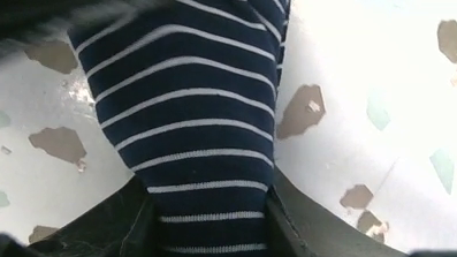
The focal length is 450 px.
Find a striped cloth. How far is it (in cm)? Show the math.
Location: (182, 77)
Opposite edges: (90, 85), (274, 101)
Apparent size = √((274 − 90)² + (101 − 85)²) = 185 px
True size ≈ 4.5 cm
Distance from the camera = focal length × true size / apparent size = 450 × 4.5 / 185 = 10.9 cm
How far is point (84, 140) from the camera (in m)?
0.16
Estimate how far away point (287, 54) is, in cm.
14.8
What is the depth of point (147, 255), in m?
0.08
